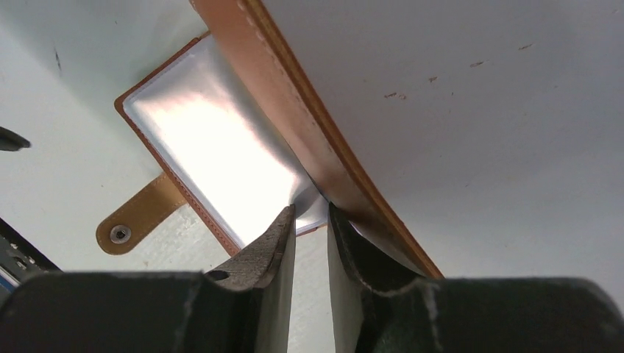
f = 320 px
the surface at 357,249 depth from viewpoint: 9.3 centimeters
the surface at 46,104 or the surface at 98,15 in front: the surface at 98,15
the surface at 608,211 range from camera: 12.0 centimeters
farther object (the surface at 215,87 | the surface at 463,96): the surface at 215,87
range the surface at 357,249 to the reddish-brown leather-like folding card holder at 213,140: 9.6 centimeters
